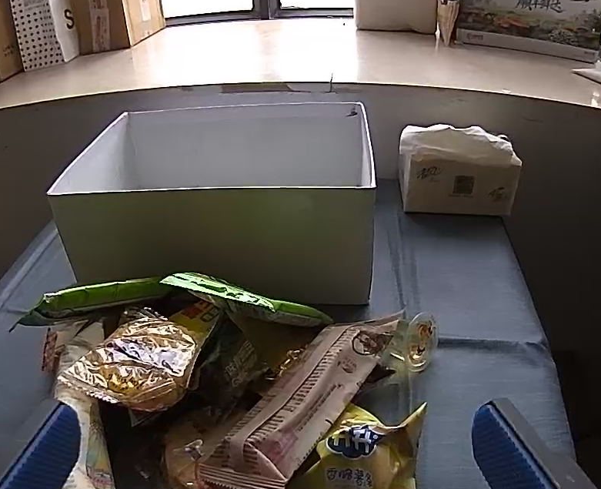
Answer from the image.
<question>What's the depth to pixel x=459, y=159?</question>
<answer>50.6 centimetres</answer>
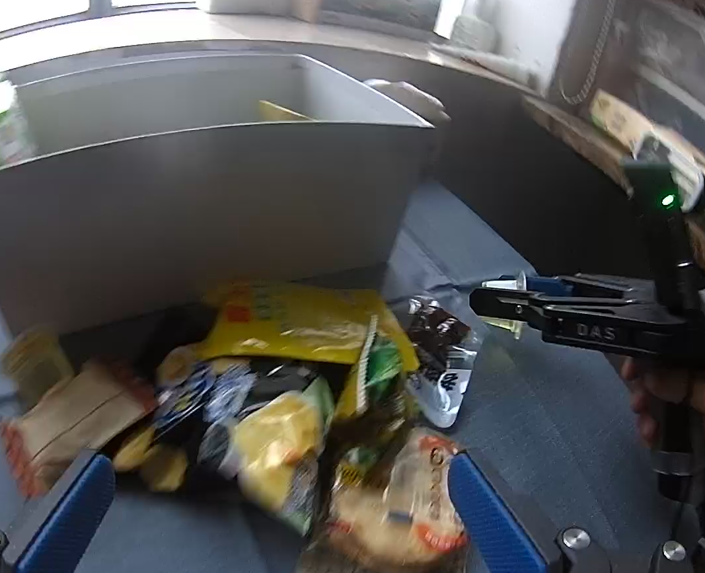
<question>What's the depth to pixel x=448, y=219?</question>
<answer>42.1 centimetres</answer>
